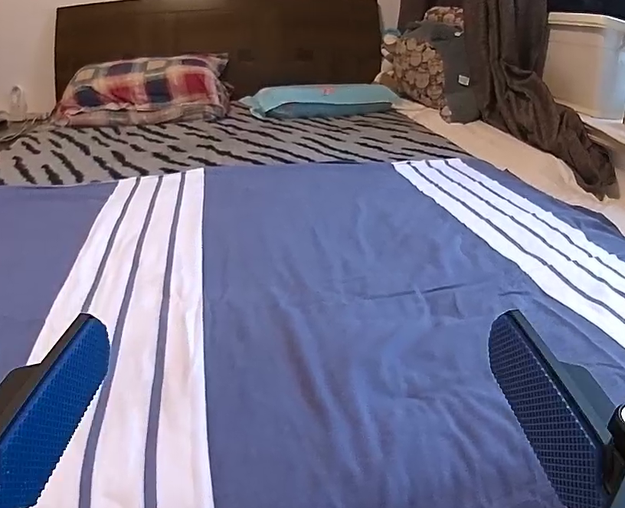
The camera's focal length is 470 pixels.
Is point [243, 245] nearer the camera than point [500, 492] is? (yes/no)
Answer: no
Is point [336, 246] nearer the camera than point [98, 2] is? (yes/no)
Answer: yes
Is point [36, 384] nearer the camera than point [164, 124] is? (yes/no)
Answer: yes
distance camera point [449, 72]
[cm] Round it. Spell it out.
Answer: one hundred sixty-four centimetres
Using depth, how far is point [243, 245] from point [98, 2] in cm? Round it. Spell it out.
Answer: one hundred seventy-two centimetres
